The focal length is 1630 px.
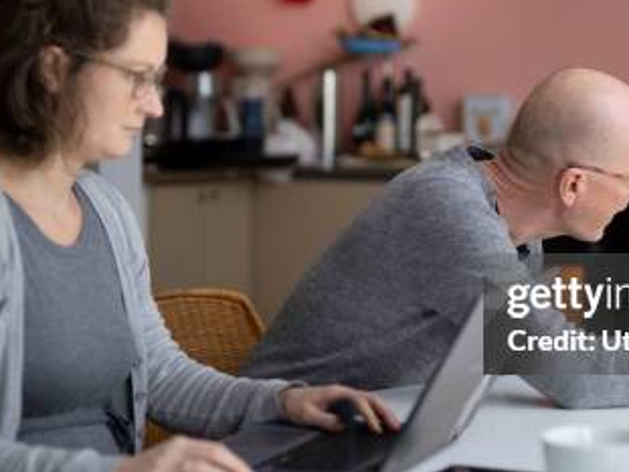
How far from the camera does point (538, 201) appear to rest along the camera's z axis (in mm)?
2571

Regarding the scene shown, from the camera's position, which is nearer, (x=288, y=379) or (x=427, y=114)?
(x=288, y=379)

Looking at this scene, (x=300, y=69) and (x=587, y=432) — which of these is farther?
(x=300, y=69)

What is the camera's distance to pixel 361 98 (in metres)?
6.72

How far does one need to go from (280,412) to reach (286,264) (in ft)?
14.3

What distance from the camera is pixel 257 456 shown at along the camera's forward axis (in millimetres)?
1912

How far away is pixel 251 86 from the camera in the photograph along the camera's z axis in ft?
22.1

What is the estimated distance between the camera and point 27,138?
2076 mm

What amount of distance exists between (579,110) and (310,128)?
433cm

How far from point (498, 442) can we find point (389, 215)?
1.86 ft

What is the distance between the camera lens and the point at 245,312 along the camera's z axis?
2.91 meters

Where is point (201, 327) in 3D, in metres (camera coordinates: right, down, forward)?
(-0.20, 0.16, 2.88)

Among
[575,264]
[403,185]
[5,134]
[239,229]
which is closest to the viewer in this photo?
[5,134]

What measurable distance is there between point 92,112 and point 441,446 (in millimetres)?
604

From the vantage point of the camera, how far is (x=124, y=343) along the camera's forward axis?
2.18 meters

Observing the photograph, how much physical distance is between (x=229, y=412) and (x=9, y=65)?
1.82ft

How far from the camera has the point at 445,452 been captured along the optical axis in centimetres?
194

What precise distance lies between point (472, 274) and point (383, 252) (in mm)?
174

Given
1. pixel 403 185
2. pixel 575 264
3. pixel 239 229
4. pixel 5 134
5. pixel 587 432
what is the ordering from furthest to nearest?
pixel 239 229, pixel 575 264, pixel 403 185, pixel 5 134, pixel 587 432

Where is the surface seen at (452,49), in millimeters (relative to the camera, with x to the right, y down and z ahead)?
(558, -756, 6596)

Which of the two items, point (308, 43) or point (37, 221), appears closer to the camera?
point (37, 221)

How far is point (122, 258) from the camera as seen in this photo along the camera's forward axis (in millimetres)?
2214

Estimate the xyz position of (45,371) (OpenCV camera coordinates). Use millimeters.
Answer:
(-337, 170, 2069)
